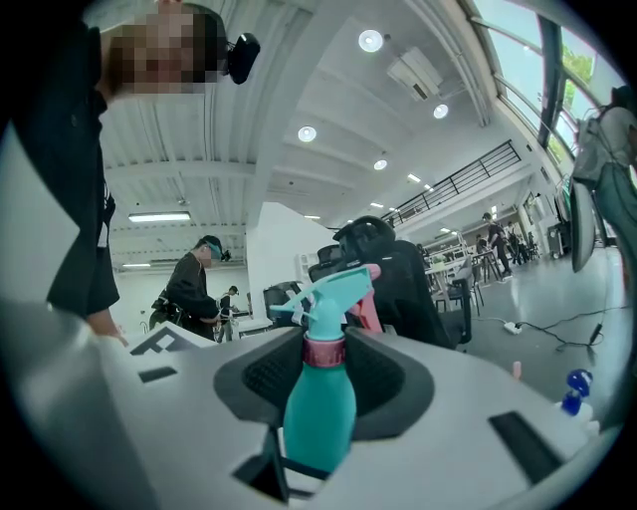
Is the pink collar near x=323, y=352 more distant from the camera than 0.5 feet? True or false?
=> false
Which of these two is further from the camera: the point at x=212, y=223, the point at x=349, y=129?
=> Probably the point at x=349, y=129.
What's the depth to the point at x=396, y=259 (feet)?
=> Roughly 1.8 feet.
how far away is the point at x=288, y=242 from the camera in this shot
Answer in feet.
=> I'd say 12.5 feet.
Which is farther away in this picture, the point at x=284, y=231 or the point at x=225, y=230?
=> the point at x=284, y=231
Estimate depth: the point at x=266, y=232. Answer in feet.
=> Somewhere near 11.4 feet.
Based on this photo, what's the distance between the pink collar near x=323, y=352 and the point at x=212, y=223 (feet)?
=> Looks like 12.9 feet.
